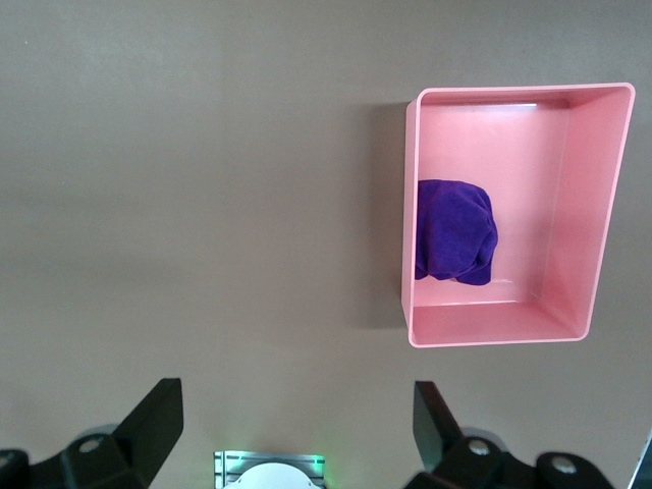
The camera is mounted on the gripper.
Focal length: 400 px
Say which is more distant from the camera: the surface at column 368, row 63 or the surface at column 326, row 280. The surface at column 326, row 280.
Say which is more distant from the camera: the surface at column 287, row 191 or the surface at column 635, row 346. The surface at column 635, row 346.
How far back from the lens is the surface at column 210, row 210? Approximately 22.2 inches.
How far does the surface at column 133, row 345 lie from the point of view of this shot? Approximately 24.7 inches.
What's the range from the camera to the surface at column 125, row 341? Approximately 24.6 inches.
